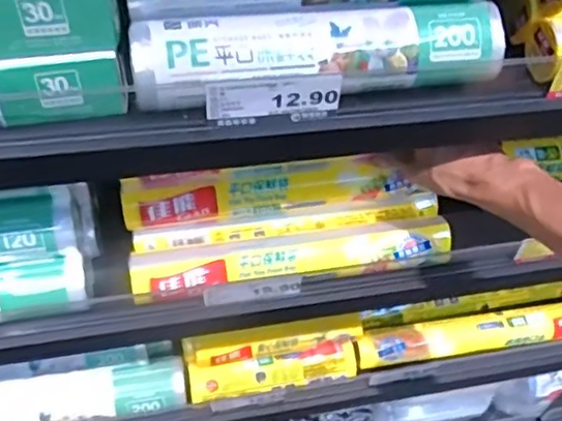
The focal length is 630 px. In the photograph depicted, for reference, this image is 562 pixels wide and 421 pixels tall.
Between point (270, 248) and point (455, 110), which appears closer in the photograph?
point (455, 110)

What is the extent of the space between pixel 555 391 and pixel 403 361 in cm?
35.8

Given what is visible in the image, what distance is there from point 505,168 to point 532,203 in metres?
0.05

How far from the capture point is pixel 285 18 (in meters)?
0.41

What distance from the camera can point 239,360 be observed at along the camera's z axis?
0.76m

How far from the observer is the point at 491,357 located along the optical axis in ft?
2.77

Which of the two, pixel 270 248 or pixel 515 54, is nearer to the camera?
pixel 515 54

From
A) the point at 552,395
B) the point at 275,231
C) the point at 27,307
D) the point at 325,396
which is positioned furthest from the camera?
the point at 552,395

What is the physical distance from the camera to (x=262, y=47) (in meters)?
0.41

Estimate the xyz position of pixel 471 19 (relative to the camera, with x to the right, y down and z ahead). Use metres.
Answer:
(0.130, -0.131, 0.427)

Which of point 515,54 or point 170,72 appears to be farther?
point 515,54

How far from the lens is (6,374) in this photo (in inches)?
28.28

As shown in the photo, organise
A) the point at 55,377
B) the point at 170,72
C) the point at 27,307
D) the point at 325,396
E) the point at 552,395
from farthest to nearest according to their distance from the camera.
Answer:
the point at 552,395 → the point at 325,396 → the point at 55,377 → the point at 27,307 → the point at 170,72

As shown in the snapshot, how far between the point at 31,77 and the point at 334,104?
19.5 cm

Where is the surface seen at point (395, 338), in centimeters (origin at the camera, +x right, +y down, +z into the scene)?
(14.9, 16.7, 81.9)

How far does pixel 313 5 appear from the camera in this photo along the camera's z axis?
42.7 centimetres

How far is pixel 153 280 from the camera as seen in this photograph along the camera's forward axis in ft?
1.88

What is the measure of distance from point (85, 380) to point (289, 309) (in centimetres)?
26.6

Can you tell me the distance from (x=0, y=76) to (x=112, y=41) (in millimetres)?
69

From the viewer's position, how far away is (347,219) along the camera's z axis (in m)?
0.63

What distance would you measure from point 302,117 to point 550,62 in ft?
0.61

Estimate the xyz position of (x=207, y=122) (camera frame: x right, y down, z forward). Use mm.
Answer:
(-50, -60, 434)

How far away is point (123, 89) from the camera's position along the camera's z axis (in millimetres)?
415
